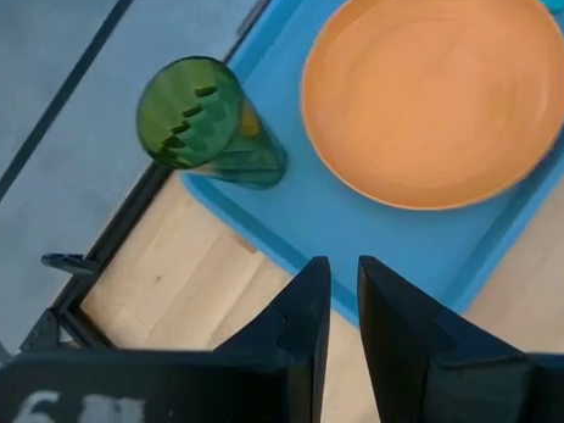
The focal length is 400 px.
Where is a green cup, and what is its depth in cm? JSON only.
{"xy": [205, 135], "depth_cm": 35.9}
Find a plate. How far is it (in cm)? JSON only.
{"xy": [437, 81], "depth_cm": 40.0}
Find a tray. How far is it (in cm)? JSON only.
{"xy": [305, 220], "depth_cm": 42.3}
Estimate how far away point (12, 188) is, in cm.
171.6
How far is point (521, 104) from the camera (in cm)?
37.1
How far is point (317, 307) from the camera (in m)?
0.074
